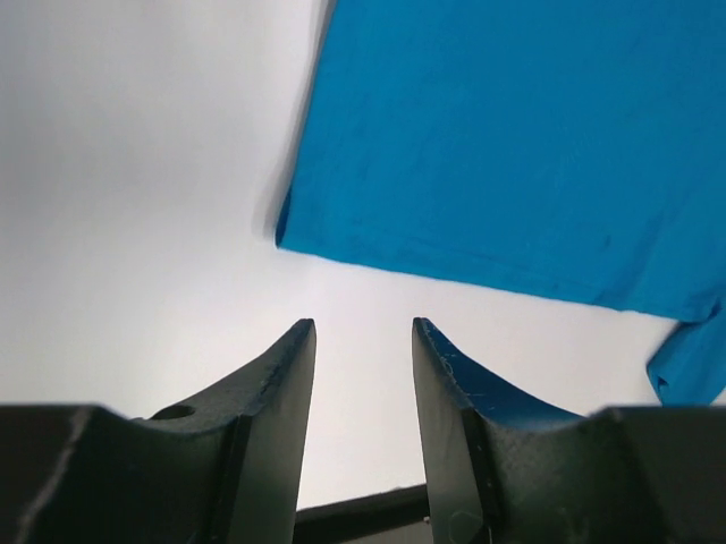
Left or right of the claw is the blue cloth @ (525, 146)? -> right
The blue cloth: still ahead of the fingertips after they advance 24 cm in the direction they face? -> nope
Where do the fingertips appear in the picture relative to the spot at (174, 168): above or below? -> below
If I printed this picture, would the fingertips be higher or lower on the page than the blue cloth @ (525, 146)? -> lower
